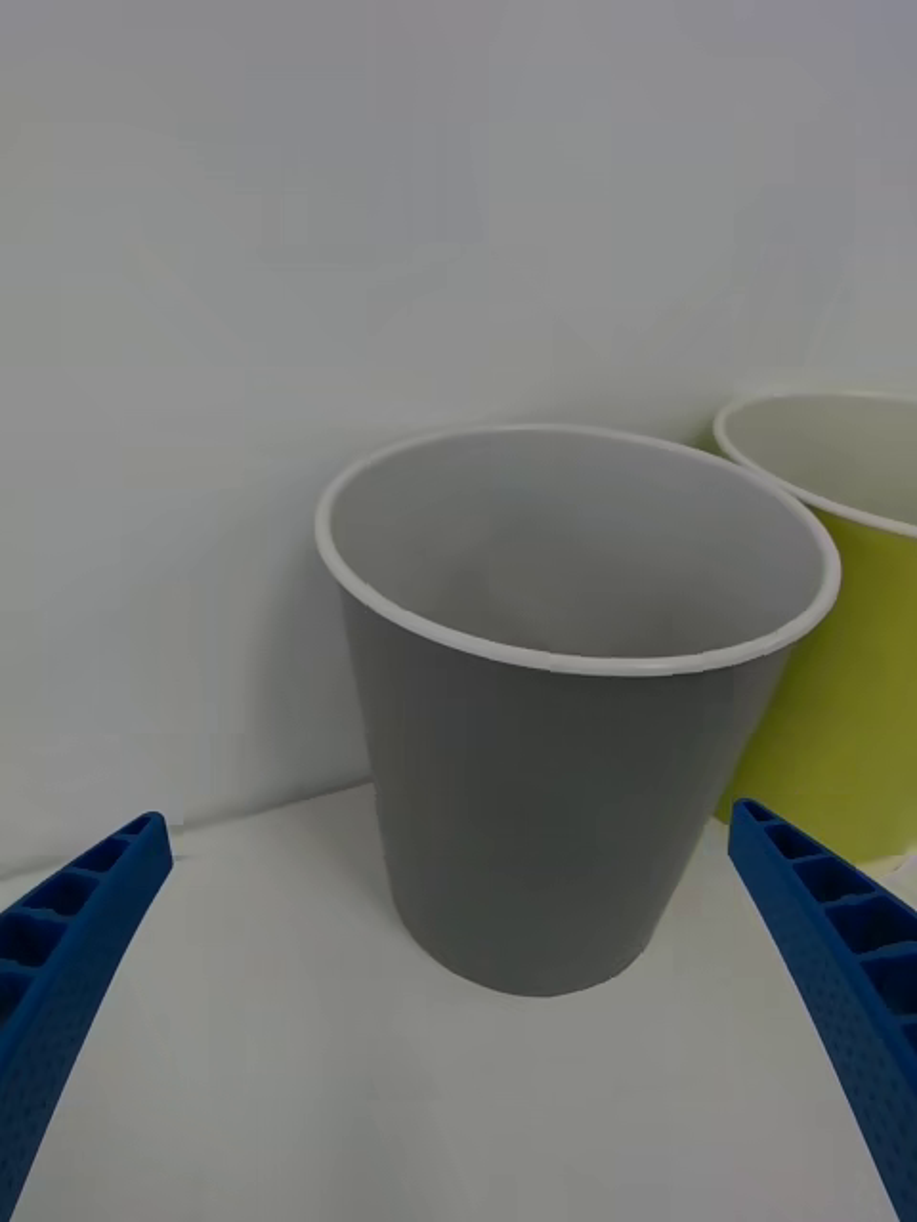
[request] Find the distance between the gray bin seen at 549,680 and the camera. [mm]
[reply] 233 mm
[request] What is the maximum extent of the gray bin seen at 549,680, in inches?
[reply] 10.6 in
